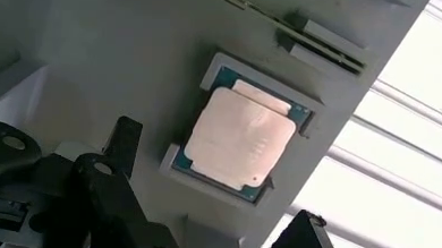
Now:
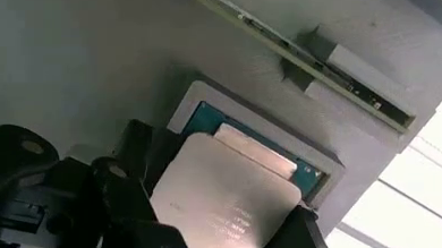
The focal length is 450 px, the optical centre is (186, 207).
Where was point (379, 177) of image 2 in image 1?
[353, 113]
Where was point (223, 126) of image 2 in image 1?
[238, 81]
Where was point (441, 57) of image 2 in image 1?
[389, 22]
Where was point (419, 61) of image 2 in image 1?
[373, 26]
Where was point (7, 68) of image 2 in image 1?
[87, 54]
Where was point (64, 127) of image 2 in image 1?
[127, 93]
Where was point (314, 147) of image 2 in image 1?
[303, 93]
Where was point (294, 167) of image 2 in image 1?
[289, 106]
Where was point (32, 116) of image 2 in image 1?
[105, 86]
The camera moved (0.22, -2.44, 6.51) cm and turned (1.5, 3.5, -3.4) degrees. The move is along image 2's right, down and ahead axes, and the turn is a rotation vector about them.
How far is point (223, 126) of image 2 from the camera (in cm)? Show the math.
Match in image 1: (238, 81)
Lens distortion: small
With the camera's turn undone = (238, 81) rotated by (-1.5, -3.5, 3.4) degrees = (217, 97)
Parallax in y = 97 - 126 = -29 px
Pixels from centre = 97 - 207 = -110 px
Depth = (focal length * move down - pixels from centre * move ahead) / parallax = (450 * (-2.44) - (-110) * 6.51) / (-29) = (-1098 - (-716.1)) / (-29) = -381.9 / (-29) = 13.2 cm
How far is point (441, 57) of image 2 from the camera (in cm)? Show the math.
Match in image 1: (389, 22)
Lens distortion: small
With the camera's turn undone = (389, 22) rotated by (-1.5, -3.5, 3.4) degrees = (365, 51)
Parallax in x = 365 - 441 = -76 px
Pixels from centre = 365 - 186 = 179 px
Depth = (focal length * move right - pixels from centre * move ahead) / parallax = (450 * 0.22 - 179 * 6.51) / (-76) = (99 - 1165.29) / (-76) = -1066.29 / (-76) = 14.0 cm
